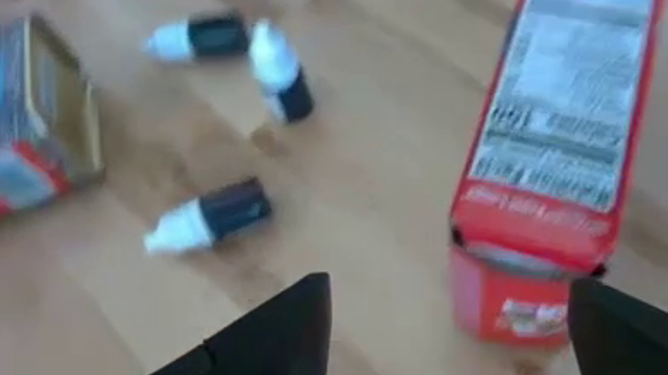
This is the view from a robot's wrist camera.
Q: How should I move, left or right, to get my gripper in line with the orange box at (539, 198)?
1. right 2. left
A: 1
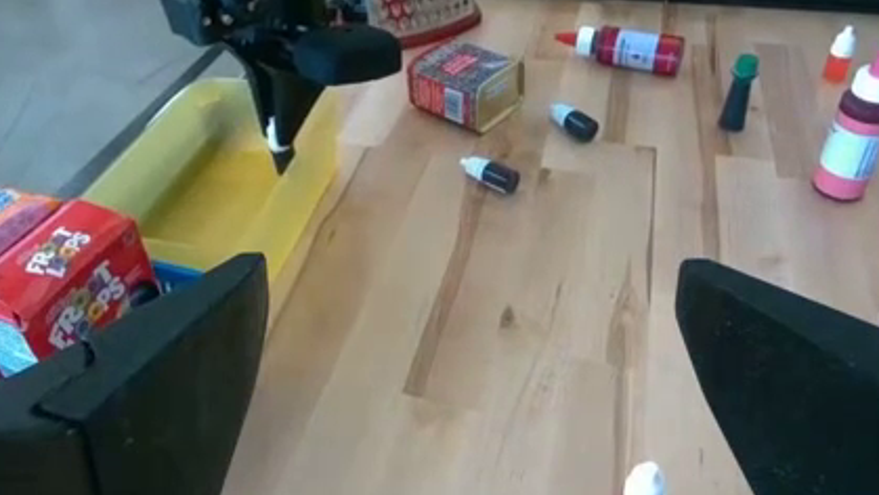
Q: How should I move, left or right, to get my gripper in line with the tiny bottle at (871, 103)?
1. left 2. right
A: 2
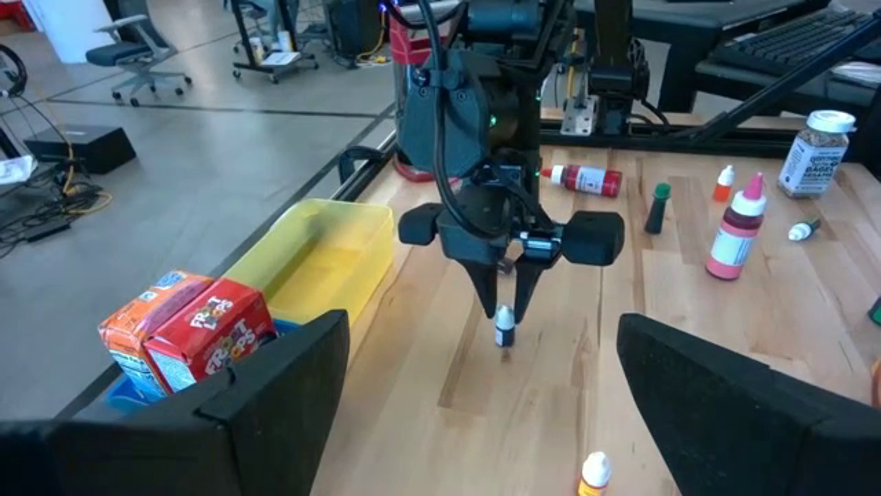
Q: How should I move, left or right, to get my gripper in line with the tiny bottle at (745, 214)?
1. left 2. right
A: 2
